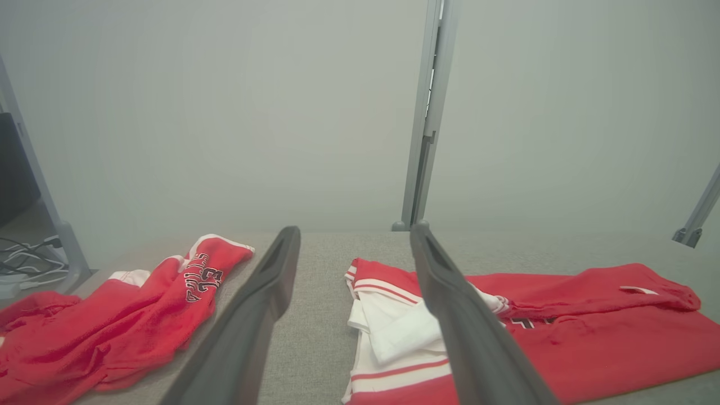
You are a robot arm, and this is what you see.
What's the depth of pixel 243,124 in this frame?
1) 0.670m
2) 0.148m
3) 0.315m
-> 1
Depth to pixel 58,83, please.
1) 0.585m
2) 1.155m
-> 1
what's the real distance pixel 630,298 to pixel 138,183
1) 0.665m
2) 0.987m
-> 2
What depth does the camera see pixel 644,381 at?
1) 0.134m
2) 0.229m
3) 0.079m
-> 2
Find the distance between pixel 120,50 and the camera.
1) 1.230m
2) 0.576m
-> 2
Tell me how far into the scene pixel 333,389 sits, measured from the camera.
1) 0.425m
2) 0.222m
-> 2
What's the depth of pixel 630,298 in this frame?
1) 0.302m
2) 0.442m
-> 1
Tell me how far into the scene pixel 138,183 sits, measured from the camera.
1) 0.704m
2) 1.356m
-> 1
